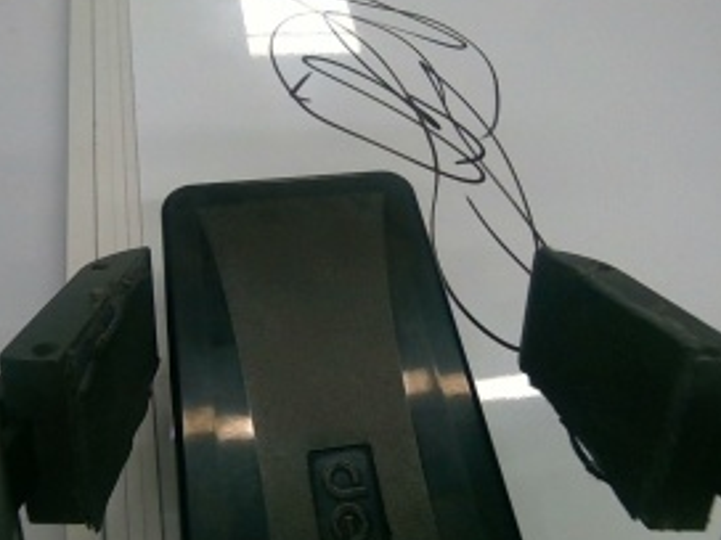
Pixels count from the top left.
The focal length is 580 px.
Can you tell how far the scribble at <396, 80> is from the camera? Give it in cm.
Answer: around 18 cm
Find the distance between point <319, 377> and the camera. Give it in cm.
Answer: around 9 cm
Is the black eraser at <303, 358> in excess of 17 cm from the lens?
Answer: no
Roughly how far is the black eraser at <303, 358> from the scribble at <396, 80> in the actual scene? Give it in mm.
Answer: around 112 mm
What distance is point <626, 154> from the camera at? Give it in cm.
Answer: around 18 cm
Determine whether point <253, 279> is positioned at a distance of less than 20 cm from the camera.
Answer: yes
